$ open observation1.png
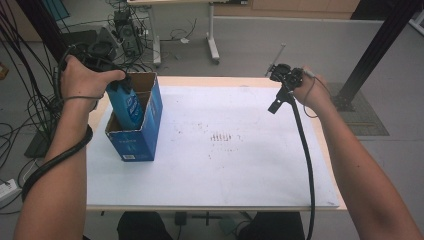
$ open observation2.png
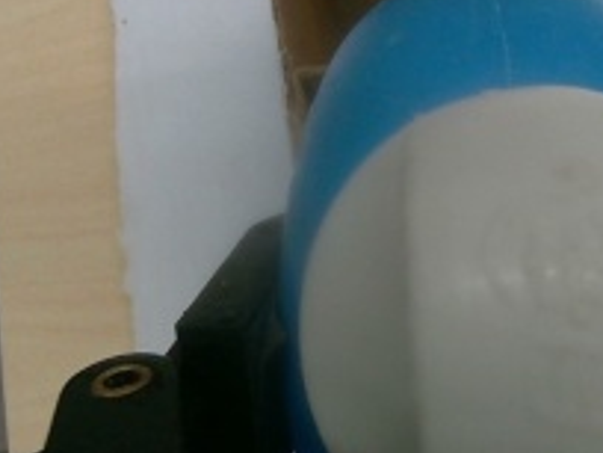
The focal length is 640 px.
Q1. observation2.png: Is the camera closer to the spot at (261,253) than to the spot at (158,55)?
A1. yes

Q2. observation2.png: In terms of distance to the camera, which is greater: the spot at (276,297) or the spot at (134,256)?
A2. the spot at (134,256)

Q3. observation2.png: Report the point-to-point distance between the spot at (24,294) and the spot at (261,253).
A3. 0.323 m

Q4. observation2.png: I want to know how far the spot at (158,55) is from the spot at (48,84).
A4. 0.067 m

